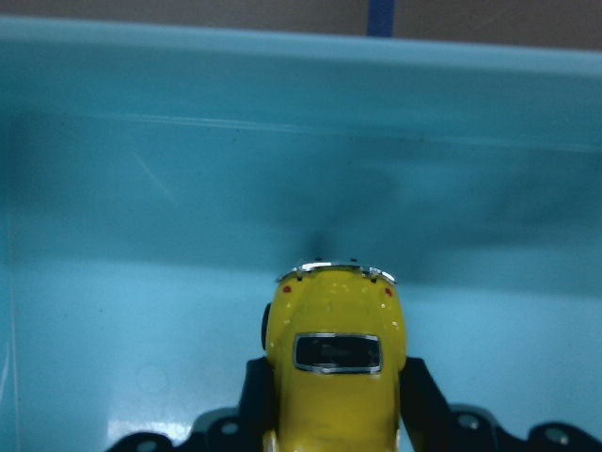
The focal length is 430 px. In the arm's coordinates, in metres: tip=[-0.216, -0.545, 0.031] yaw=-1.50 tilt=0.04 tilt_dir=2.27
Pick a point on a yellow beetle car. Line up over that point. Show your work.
Yellow beetle car: pixel (333, 329)
Where the gripper would land: (336, 386)
Error right in the image: about -0.002 m
Error up in the image: about 0.029 m
Image right, in the arm's axes = (cos(yaw), sin(yaw)) = (cos(-1.50), sin(-1.50)) = (0.071, -0.997)
Image up, in the arm's axes = (-sin(yaw), cos(yaw)) = (0.997, 0.071)
Move = error right * image right + error up * image up = -0.002 * (0.071, -0.997) + 0.029 * (0.997, 0.071) = (0.029, 0.004) m
New position = tip + move = (-0.216, -0.545) + (0.029, 0.004) = (-0.187, -0.541) m
Length of the move = sqrt(0.029^2 + 0.004^2) = 0.029 m
Lined up before moving (within 0.02 m)? 0.029 >= 0.02, so no
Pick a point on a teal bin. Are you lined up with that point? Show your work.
Teal bin: pixel (181, 164)
Where the gripper would land: (336, 386)
Error right in the image: about -0.063 m
Error up in the image: about 0.083 m
Image right, in the arm's axes = (cos(yaw), sin(yaw)) = (cos(-1.50), sin(-1.50)) = (0.071, -0.997)
Image up, in the arm's axes = (-sin(yaw), cos(yaw)) = (0.997, 0.071)
Move = error right * image right + error up * image up = -0.063 * (0.071, -0.997) + 0.083 * (0.997, 0.071) = (0.078, 0.069) m
New position = tip + move = (-0.216, -0.545) + (0.078, 0.069) = (-0.138, -0.476) m
Length of the move = sqrt(0.078^2 + 0.069^2) = 0.104 m
Lined up (within 0.02 m)? 0.104 >= 0.02, so no
